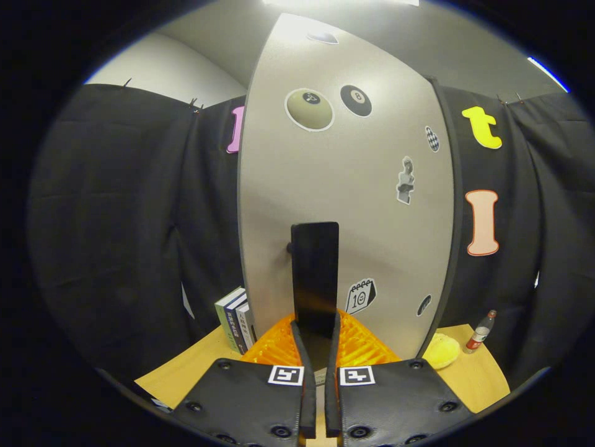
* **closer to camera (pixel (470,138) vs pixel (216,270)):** Pixel (470,138)
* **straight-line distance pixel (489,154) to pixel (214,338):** 684mm
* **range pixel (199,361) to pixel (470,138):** 688mm
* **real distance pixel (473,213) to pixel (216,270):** 643mm
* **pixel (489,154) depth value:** 239mm
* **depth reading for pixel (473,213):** 270mm
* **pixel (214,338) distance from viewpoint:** 312mm
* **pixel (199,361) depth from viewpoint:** 239mm
